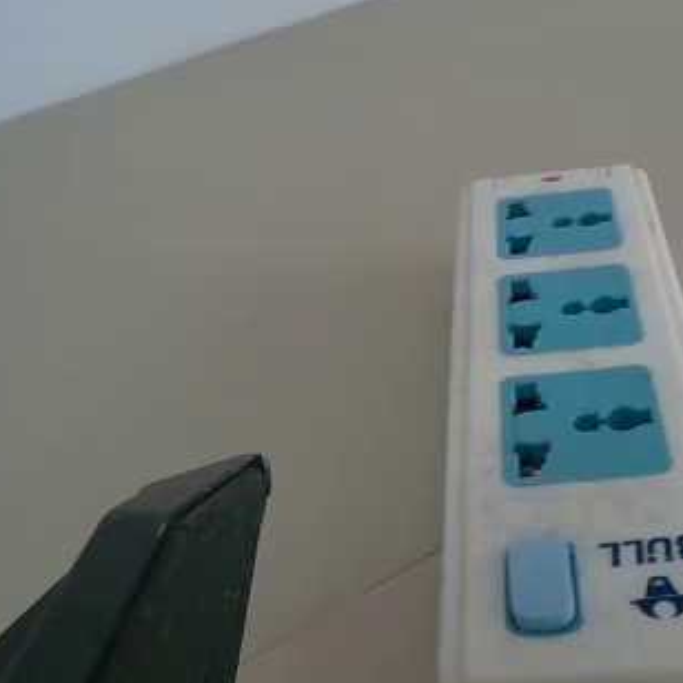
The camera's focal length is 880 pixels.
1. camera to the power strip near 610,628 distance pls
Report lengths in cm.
13.0 centimetres.
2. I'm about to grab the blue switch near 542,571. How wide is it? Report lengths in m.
0.011 metres.
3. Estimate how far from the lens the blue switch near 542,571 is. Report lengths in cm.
13.6 centimetres.
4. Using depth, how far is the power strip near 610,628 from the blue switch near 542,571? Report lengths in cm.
1.4 centimetres.
